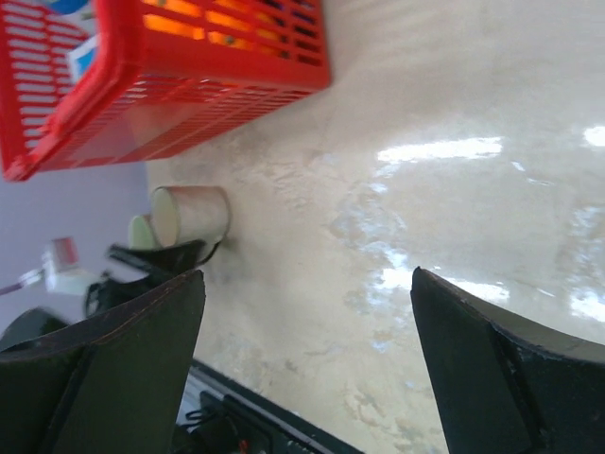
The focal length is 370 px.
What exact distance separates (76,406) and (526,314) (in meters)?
0.32

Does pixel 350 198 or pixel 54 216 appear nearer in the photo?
pixel 350 198

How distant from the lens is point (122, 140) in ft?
1.42

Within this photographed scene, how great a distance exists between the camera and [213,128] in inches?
18.77

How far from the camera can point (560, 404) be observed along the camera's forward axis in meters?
0.06

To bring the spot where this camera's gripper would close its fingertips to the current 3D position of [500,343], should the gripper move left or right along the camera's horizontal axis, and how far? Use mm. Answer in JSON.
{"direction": "right", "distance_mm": 42}

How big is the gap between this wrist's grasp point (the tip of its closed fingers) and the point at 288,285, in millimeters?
345

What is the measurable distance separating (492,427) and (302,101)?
1.319 feet

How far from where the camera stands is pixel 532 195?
28.1 centimetres

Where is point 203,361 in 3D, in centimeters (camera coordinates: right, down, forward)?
(-19.7, 23.9, 68.6)

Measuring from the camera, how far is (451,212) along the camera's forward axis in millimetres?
327

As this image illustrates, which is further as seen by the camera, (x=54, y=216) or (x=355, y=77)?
(x=54, y=216)

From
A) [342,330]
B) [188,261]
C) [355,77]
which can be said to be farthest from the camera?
[188,261]

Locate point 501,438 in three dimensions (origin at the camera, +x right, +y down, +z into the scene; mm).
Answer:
(42, 45, 80)

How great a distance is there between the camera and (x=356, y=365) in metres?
0.43

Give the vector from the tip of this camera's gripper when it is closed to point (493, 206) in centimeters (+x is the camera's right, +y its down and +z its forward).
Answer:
(15.1, -3.9, 15.2)

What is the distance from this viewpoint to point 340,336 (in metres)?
0.44

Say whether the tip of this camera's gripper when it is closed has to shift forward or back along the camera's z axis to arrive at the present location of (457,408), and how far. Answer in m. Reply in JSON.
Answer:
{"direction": "back", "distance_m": 0.047}

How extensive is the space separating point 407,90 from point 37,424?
1.149ft

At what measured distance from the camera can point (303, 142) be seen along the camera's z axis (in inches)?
17.25

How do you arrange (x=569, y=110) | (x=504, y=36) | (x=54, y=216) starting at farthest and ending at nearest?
(x=54, y=216), (x=504, y=36), (x=569, y=110)

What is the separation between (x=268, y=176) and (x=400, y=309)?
0.24m

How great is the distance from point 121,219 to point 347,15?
0.58 m

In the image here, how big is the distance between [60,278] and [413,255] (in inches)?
15.19

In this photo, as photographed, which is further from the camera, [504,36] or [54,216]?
[54,216]

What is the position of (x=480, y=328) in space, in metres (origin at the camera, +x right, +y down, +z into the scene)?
(0.041, 0.023, 0.088)

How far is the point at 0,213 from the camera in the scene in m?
0.61
